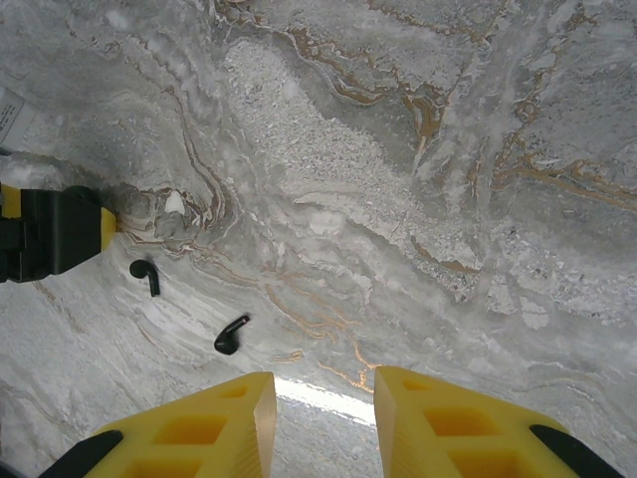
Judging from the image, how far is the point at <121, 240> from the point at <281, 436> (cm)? About 20.9 centimetres
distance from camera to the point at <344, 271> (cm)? About 24.0 centimetres
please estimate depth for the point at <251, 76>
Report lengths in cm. About 27.3 centimetres
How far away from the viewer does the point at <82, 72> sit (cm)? About 36.1 centimetres
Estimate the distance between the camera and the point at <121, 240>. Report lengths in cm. About 33.4 centimetres
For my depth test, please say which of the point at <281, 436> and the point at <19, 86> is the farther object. The point at <19, 86>
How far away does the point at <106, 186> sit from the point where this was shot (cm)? About 34.3 centimetres
